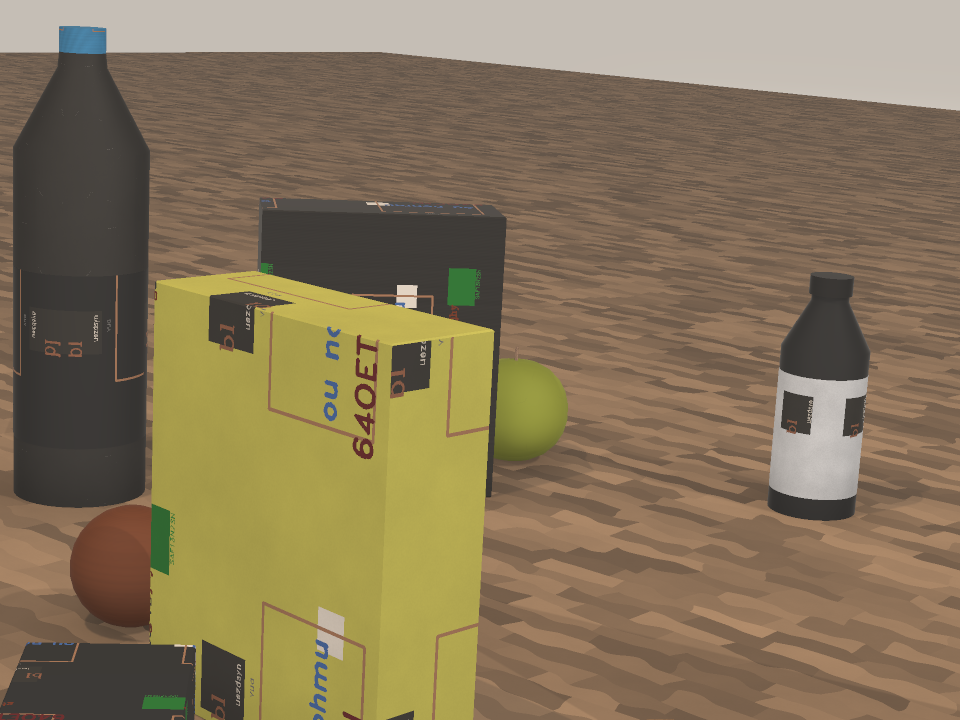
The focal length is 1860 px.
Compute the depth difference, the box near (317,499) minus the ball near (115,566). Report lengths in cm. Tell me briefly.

Roughly -16.4 cm.

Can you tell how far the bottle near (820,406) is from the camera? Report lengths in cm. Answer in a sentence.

Its depth is about 127.2 cm.

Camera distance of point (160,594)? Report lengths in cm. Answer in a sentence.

It's 91.8 cm away.

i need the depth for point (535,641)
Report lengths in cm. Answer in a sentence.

It's about 103.1 cm away.

